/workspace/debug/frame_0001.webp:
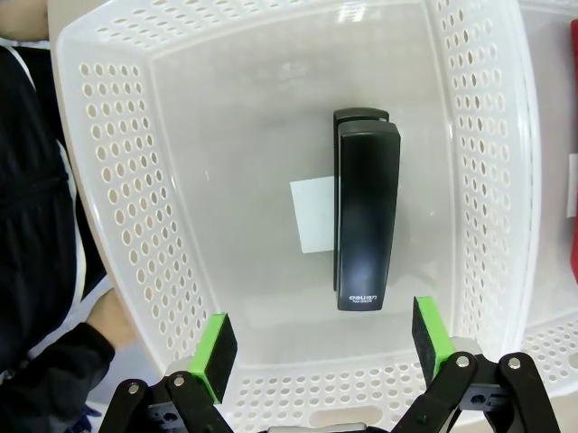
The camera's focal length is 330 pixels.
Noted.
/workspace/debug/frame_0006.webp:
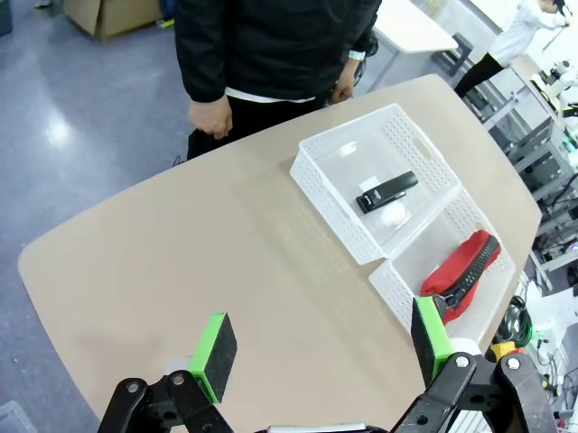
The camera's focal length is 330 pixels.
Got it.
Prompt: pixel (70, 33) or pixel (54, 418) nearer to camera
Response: pixel (54, 418)

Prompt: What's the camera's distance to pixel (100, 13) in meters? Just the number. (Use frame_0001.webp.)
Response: 0.115

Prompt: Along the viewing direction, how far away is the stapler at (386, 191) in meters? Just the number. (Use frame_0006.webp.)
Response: 0.548

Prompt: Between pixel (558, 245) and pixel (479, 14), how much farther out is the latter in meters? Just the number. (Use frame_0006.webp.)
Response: 0.316

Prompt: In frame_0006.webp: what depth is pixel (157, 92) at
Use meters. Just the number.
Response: 1.591

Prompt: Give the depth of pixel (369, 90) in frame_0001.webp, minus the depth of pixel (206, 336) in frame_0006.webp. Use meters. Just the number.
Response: 0.058

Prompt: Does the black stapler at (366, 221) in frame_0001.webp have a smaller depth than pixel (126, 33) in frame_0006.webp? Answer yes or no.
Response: Yes.

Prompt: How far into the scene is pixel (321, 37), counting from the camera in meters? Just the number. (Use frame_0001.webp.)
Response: 0.173

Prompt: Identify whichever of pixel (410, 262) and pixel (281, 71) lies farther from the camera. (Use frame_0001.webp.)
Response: pixel (410, 262)

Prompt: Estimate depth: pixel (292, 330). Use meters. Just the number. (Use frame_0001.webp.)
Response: 0.245

